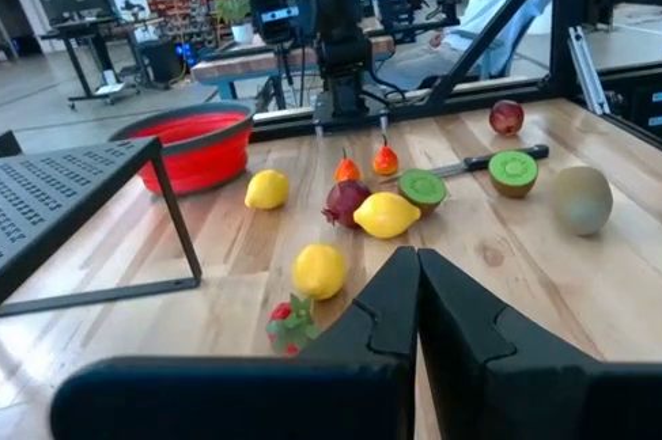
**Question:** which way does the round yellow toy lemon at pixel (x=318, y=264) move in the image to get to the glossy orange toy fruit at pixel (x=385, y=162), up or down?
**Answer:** Up

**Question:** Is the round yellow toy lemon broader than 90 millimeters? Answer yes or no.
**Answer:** No

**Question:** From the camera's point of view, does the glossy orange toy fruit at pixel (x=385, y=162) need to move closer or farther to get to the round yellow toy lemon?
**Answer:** Closer

